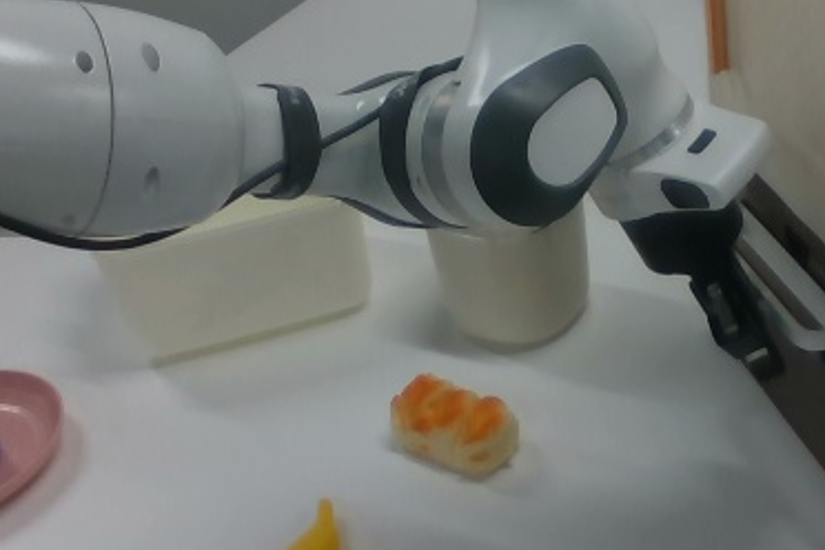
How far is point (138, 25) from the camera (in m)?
0.607
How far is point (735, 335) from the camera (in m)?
0.873
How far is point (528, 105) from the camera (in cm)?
74.1
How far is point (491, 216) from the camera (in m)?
0.760
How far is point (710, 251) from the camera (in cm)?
86.8
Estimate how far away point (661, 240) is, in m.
0.863
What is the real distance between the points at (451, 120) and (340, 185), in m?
0.097
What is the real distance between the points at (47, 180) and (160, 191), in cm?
5.0
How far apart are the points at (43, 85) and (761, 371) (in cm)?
55.0
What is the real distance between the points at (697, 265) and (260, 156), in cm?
29.0
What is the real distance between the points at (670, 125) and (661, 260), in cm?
9.8
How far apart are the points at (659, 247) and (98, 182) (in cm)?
38.9
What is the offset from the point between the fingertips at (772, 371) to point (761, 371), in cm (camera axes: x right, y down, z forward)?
-1.1, -0.1, -1.8
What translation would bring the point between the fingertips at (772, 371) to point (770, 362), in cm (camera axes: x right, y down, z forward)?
-0.6, -0.8, -2.2
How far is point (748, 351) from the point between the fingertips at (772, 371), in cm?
5.8
